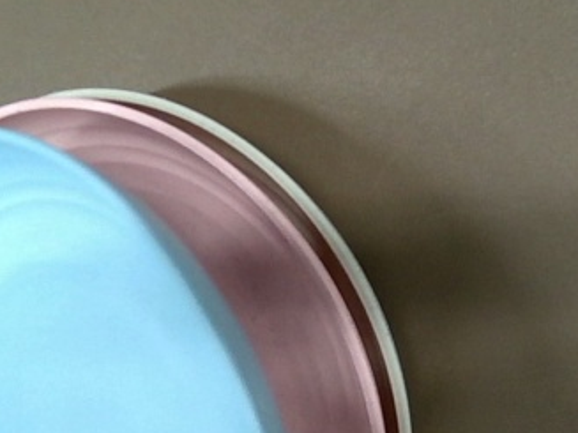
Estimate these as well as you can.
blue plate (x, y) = 39,421
